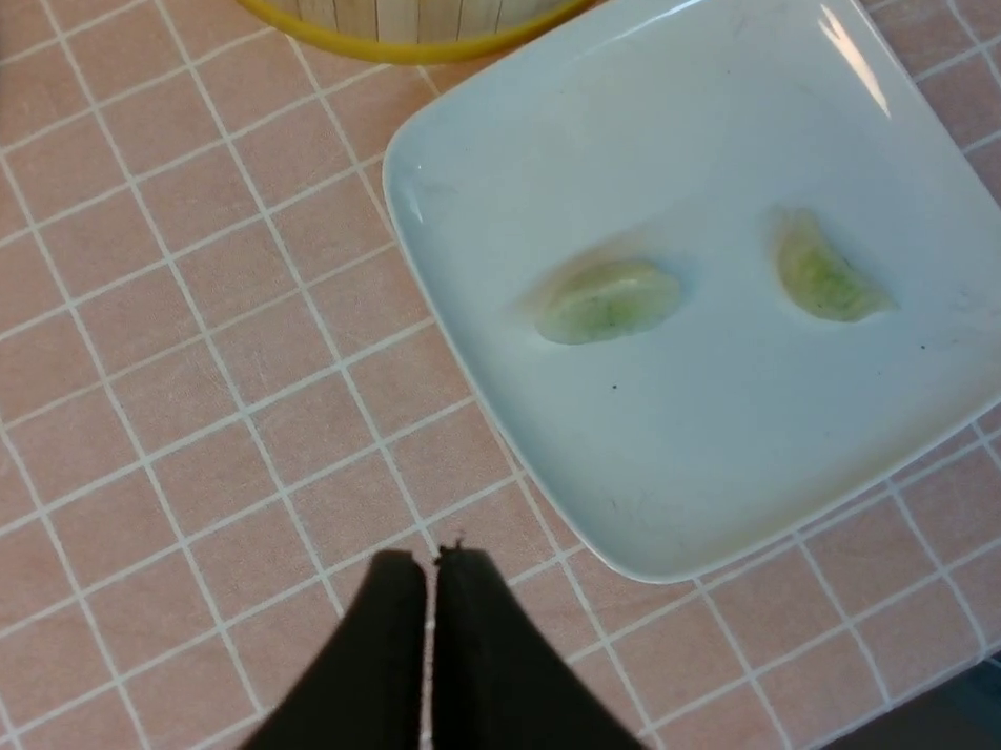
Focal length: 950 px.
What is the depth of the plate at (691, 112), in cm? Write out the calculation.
True size ~ 23.8 cm
Edges: (483, 401), (934, 116)
Size in the image = sqrt((934 - 483)**2 + (401 - 116)**2) = 534 px
Depth = focal length * true size / size in the image = 950 * 23.8 / 534 = 42.3 cm
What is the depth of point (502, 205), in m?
0.43
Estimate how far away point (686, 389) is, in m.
0.42
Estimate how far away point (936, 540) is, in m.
0.42
